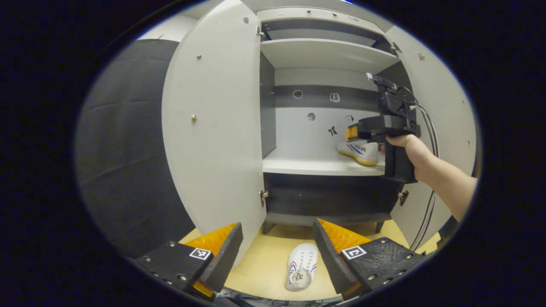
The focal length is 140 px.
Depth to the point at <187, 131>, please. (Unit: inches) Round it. It's roughly 5 in from the lens.
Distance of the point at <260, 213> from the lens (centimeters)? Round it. It's about 39 cm away.
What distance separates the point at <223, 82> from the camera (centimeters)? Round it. Maybe 18 cm.
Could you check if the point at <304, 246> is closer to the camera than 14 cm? no
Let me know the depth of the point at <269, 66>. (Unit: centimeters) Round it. It's about 43 cm away.
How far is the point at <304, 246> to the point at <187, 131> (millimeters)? Somewhere around 471 mm.
